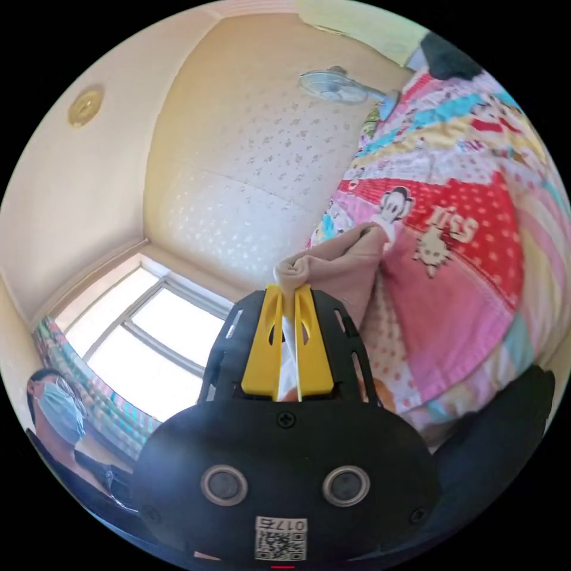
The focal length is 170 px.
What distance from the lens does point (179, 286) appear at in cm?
205.0

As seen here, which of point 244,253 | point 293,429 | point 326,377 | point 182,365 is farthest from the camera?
point 244,253

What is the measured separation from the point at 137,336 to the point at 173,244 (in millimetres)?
1356

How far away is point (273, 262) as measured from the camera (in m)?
1.886

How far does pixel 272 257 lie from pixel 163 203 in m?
1.679

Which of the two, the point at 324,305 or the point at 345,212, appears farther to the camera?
the point at 345,212

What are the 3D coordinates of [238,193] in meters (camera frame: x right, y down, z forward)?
(-0.486, -1.030, 1.535)

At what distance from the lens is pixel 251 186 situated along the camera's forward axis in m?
1.475

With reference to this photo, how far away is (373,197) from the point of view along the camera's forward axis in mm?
517

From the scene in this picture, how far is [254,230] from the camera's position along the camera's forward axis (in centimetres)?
174.5

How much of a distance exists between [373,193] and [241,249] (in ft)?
5.351

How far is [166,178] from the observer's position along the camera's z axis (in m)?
1.489

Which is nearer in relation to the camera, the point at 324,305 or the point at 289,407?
the point at 289,407

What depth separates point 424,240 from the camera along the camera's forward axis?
0.198 m

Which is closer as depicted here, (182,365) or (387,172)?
(387,172)

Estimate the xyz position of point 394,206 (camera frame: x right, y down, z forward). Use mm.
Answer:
(288, -227, 351)

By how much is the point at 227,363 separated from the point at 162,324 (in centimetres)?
218.4

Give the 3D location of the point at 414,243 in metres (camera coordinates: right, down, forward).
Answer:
(0.214, -0.081, 0.221)

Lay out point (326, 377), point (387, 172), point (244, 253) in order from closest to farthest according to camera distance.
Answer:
point (326, 377) < point (387, 172) < point (244, 253)

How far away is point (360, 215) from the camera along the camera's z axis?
59.9cm

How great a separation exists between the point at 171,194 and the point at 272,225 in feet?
4.618

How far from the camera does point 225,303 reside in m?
2.037

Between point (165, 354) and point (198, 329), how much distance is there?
51.0 centimetres
